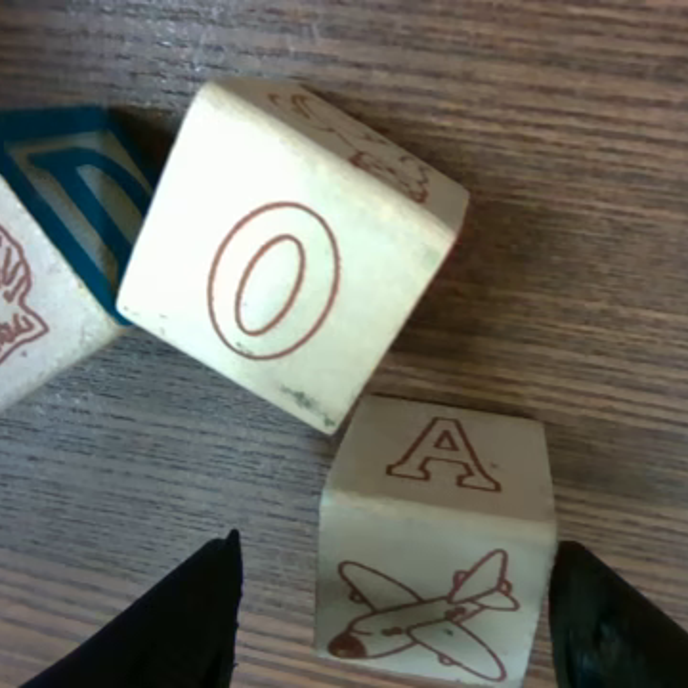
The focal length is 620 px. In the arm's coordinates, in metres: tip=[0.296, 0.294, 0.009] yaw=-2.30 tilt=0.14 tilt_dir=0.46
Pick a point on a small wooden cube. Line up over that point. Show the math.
Small wooden cube: pixel (436, 499)
Where the gripper would land: (394, 569)
Error right in the image ≈ 0.006 m
Error up in the image ≈ 0.019 m
Image right, in the arm's axes = (cos(yaw), sin(yaw)) = (cos(-2.30), sin(-2.30)) = (-0.666, -0.746)
Image up, in the arm's axes = (-sin(yaw), cos(yaw)) = (0.746, -0.666)
Move = error right × image right + error up × image up = 0.006 × (-0.666, -0.746) + 0.019 × (0.746, -0.666) = (0.010, -0.017) m
Target = tip + move = (0.296, 0.294) + (0.010, -0.017) = (0.306, 0.277) m
Length of the move = √(0.010² + (-0.017)²) = 0.01972 m
Already lined up (within 0.02 m)? 0.01972 < 0.02, so yes
